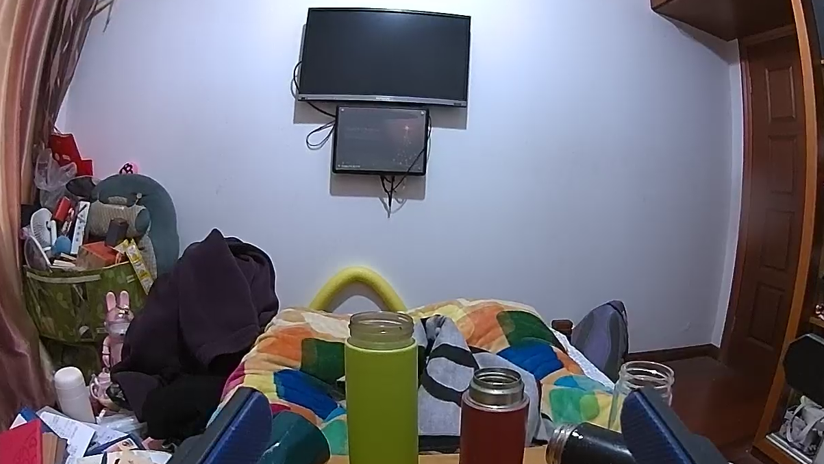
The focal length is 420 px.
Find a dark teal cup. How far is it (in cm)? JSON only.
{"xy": [287, 462], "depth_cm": 33.0}
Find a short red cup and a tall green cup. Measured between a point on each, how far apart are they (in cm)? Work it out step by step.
Short red cup: pixel (492, 438), depth ≈ 34.3 cm
Tall green cup: pixel (381, 418), depth ≈ 32.7 cm
Offset across the image ≈ 9.6 cm
Depth offset = 34.3 - 32.7 = 1.6 cm
Straight-line distance = sqrt(offset across the image^2 + depth offset^2) = sqrt(9.6^2 + 1.6^2) = 9.7 cm
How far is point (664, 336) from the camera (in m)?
2.253
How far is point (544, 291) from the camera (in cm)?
204.8
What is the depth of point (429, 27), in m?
1.656
